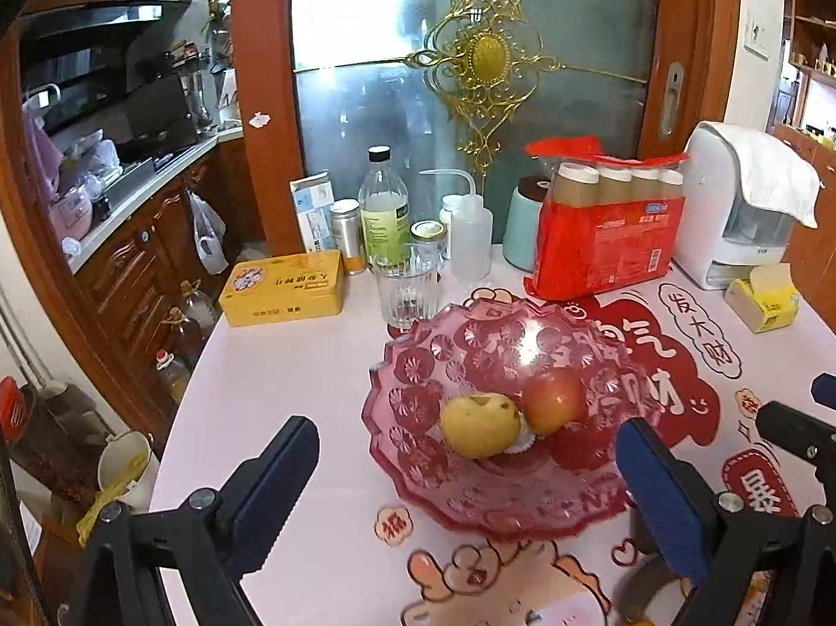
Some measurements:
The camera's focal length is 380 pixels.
Suppose a toy car drives from the apple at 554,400 straight to the photo's left side. Does it have to cross the middle of the photo? Answer in JSON.
=> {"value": "yes"}
If you cut the photo in half but wanted to keep the apple, which half would you throw away, left or right? Answer in JSON.
=> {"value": "left"}
If both sat the same distance from one lamp, which of the apple or the red box at 605,245 would cast the smaller shadow? Answer in JSON.
=> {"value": "the apple"}
Should the robot plan a wider path for the red box at 605,245 than for the apple? Answer in JSON.
=> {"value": "yes"}
